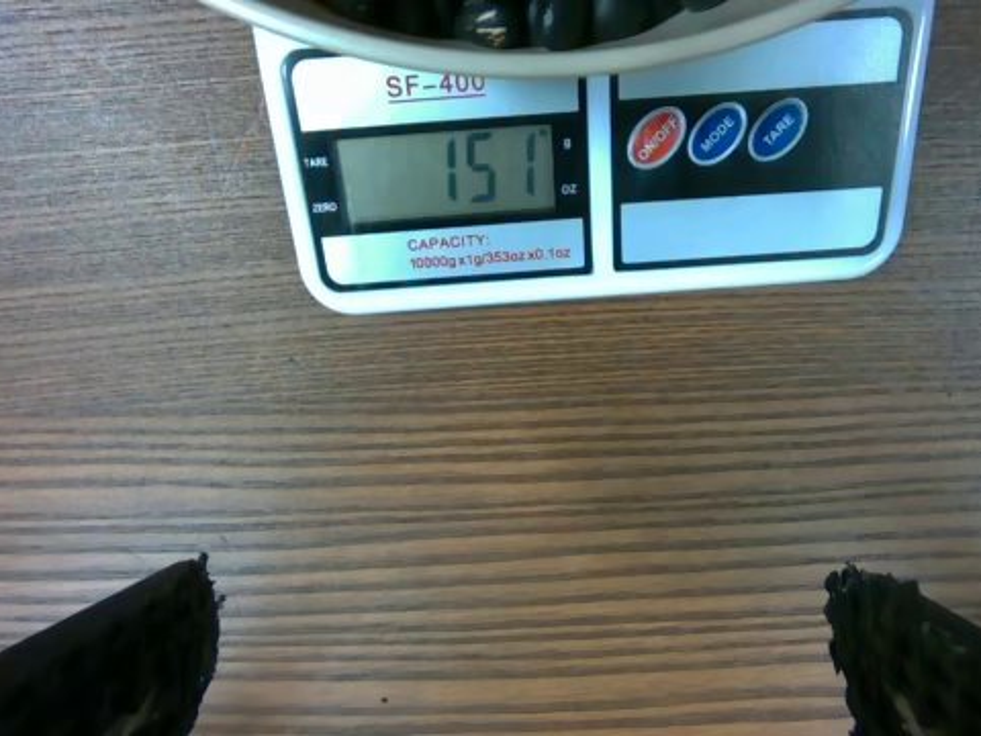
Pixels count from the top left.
So is the scale @ (708,172) left of the fingers, or right of them? right
How far is the display @ (458,172) displaced sideways from the gripper fingers? left 1.9 cm
Please estimate how far the scale @ (708,172) lies ahead of the gripper tips along its pointing axis. 9.2 cm
What is the distance between the camera and the display @ (458,172)? 15.7 cm
